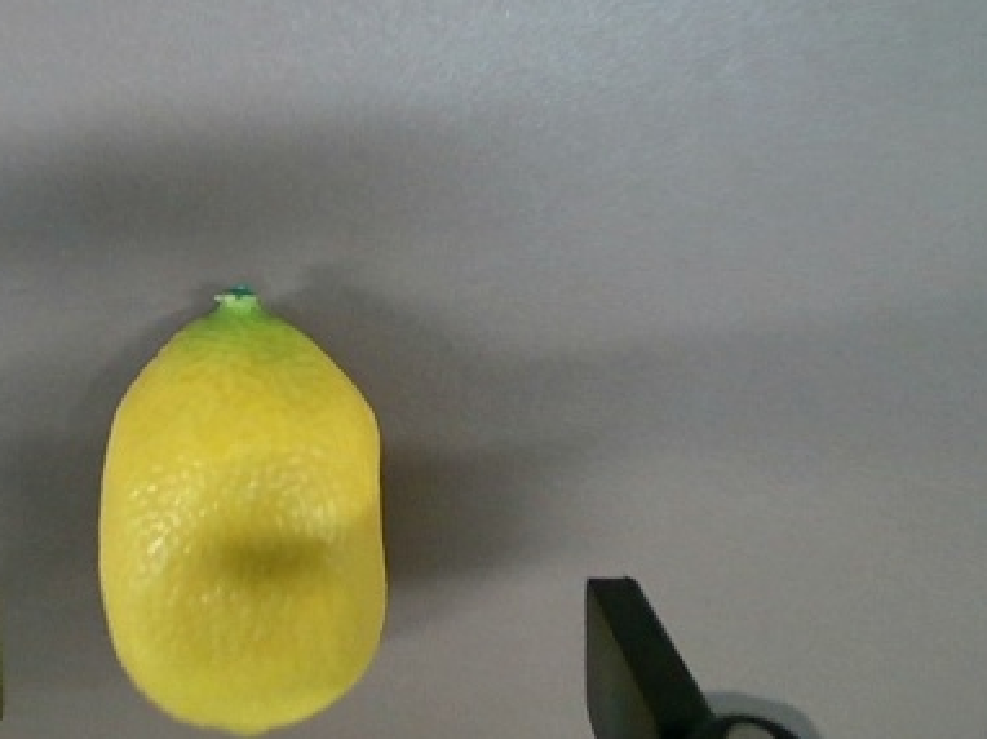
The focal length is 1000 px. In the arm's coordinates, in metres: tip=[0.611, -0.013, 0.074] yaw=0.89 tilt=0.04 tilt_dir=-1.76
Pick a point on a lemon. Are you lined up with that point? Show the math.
Lemon: at (244, 515)
Spot straight below the gripper: (307, 525)
Offset right in the image ≈ -0.012 m
Offset up in the image ≈ 0.002 m
Image right, in the arm's axes = (cos(yaw), sin(yaw)) = (cos(0.89), sin(0.89)) = (0.629, 0.777)
Image up, in the arm's axes = (-sin(yaw), cos(yaw)) = (-0.777, 0.629)
Move = offset right × image right + offset up × image up = -0.012 × (0.629, 0.777) + 0.002 × (-0.777, 0.629) = (-0.009, -0.008) m
New position = tip + move = (0.611, -0.013) + (-0.009, -0.008) = (0.602, -0.021) m
Length of the move = √((-0.009)² + (-0.008)²) = 0.012 m
Lined up (within 0.02 m)? 0.012 < 0.02, so yes
